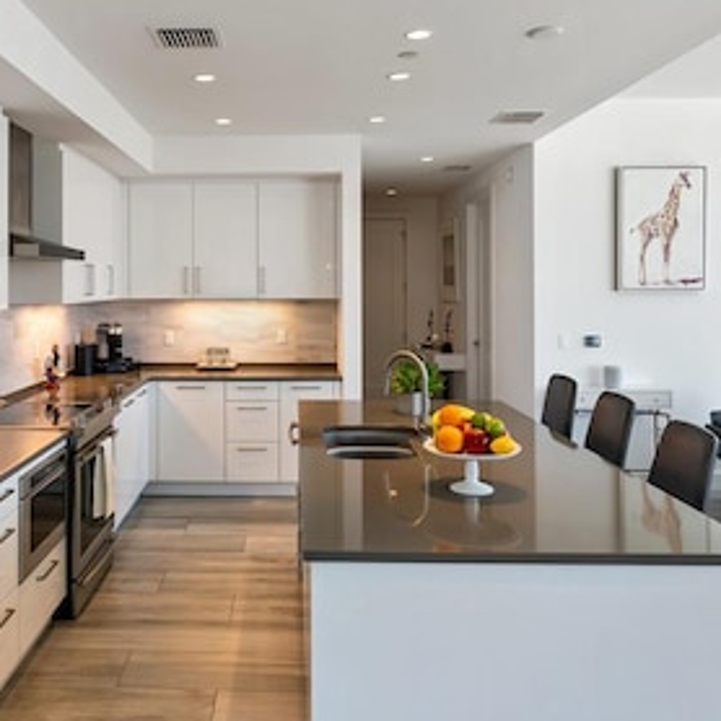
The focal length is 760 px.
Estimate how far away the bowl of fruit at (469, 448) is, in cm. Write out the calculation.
Endpoints: (438, 407), (515, 456)
Real span ≈ 27.0 cm
Span in the image = √((515 - 438)² + (456 - 407)²) = 91 px
Distance = focal length · real span / span in the image = 760 · 27.0 / 91 = 225.5 cm
